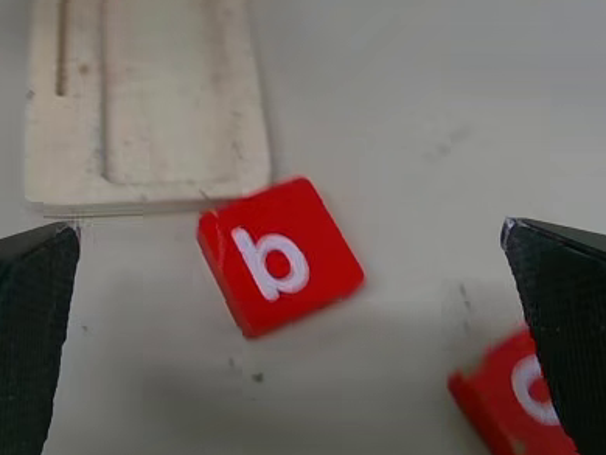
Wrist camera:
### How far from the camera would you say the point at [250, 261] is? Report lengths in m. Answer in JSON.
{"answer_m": 0.137}

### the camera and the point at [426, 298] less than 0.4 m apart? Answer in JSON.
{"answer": true}

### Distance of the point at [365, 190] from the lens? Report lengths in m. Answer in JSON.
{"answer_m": 0.162}

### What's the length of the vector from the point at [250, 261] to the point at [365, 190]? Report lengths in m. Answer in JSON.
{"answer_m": 0.041}

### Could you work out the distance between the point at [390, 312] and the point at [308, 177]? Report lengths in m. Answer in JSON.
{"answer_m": 0.039}

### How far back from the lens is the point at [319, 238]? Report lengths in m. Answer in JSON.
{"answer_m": 0.144}

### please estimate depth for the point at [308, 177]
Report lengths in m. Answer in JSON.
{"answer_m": 0.160}

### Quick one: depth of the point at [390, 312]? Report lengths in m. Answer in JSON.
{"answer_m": 0.149}

